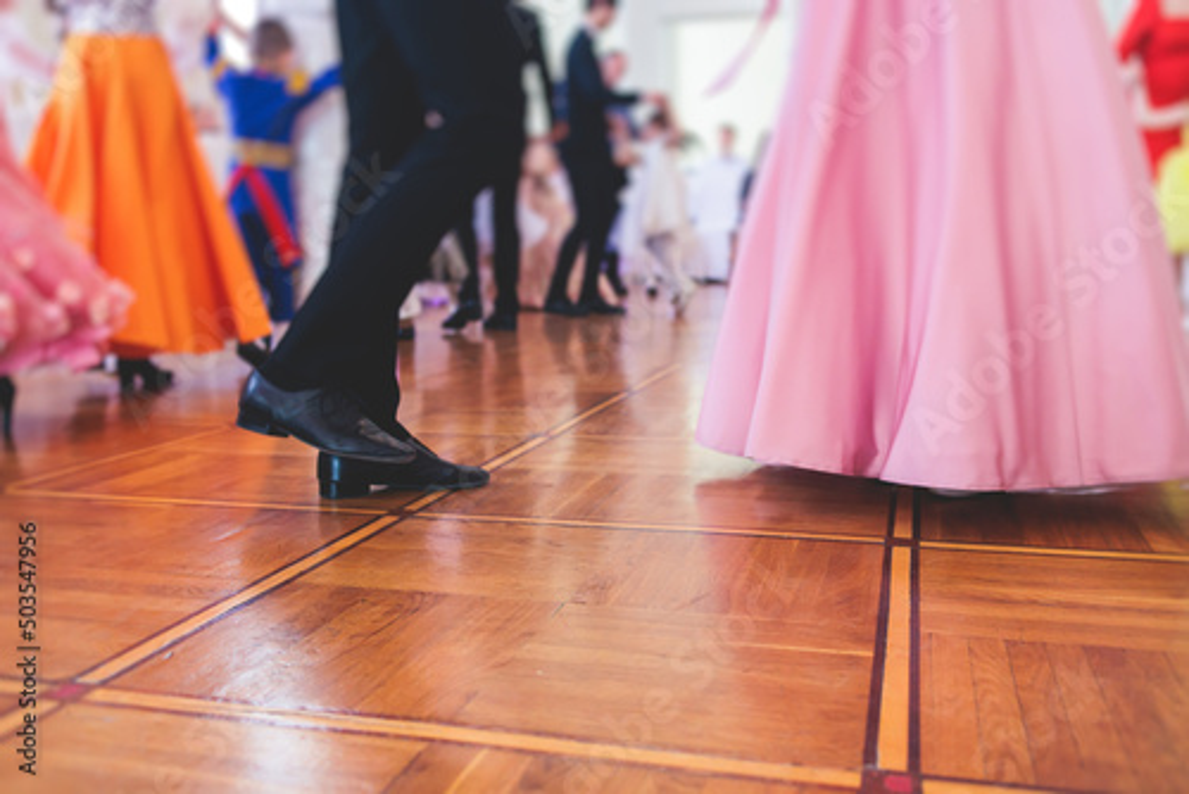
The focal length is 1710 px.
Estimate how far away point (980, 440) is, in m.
2.891
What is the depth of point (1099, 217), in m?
2.926
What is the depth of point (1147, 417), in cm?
289.4
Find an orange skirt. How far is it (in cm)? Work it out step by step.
Location: (146, 198)
Edges: (74, 36), (212, 350)
Span in pixels = √((212 - 74)² + (350 - 36)²) = 343 px
True span ≈ 92.0 cm
Distance from the camera = focal length · true span / span in pixels = 1710 · 92.0 / 343 = 458.7 cm
